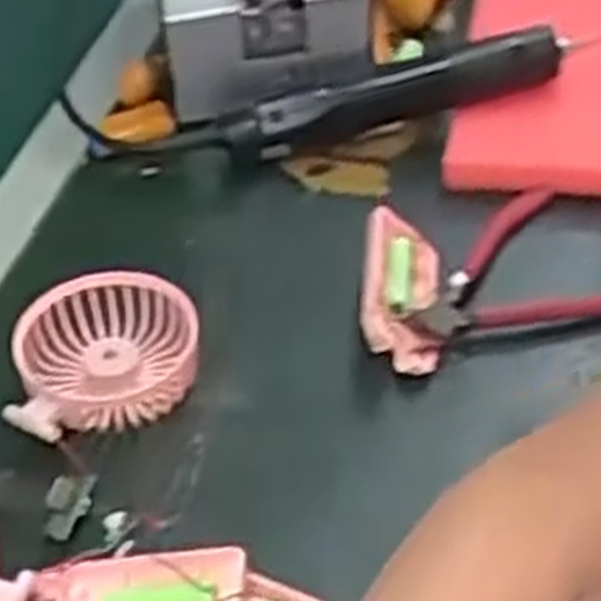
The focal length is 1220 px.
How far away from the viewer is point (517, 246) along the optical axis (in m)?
0.66

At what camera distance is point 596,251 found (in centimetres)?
65.6

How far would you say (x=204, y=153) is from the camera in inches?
27.97

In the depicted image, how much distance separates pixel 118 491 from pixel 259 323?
14.0 centimetres

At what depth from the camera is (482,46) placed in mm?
714

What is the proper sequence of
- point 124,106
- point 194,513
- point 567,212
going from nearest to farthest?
point 194,513, point 567,212, point 124,106

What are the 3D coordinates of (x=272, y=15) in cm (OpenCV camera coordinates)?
(-1.6, -16.2, 70.3)

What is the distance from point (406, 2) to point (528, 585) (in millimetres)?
539

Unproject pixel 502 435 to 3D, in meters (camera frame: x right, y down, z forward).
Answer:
(0.096, 0.065, 0.602)

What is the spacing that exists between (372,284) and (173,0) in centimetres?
22.5

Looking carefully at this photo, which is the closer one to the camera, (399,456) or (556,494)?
(556,494)

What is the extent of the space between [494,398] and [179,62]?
0.27 metres

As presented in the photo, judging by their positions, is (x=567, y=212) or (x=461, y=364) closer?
(x=461, y=364)

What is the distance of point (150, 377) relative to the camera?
59.6cm

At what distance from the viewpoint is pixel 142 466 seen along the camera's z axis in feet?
1.83

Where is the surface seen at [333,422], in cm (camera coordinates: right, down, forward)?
(1.5, 5.9, 59.2)

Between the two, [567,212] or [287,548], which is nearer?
[287,548]

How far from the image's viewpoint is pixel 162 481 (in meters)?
0.55

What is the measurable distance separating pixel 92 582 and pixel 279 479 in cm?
10.6

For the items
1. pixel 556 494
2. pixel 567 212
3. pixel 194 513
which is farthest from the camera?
pixel 567 212

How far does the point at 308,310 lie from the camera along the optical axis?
656 mm

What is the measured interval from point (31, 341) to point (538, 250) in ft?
0.87

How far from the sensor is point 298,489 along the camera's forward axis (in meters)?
0.58
